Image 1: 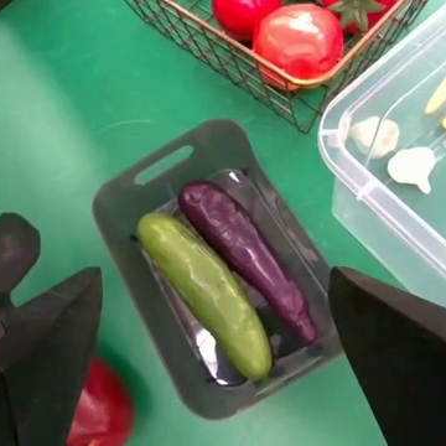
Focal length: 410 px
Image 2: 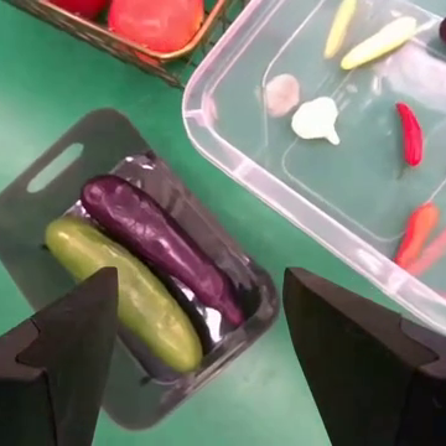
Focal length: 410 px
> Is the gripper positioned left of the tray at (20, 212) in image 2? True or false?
False
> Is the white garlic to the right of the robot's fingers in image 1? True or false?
True
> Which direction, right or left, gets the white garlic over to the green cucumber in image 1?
Left
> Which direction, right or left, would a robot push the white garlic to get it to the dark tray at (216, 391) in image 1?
Left
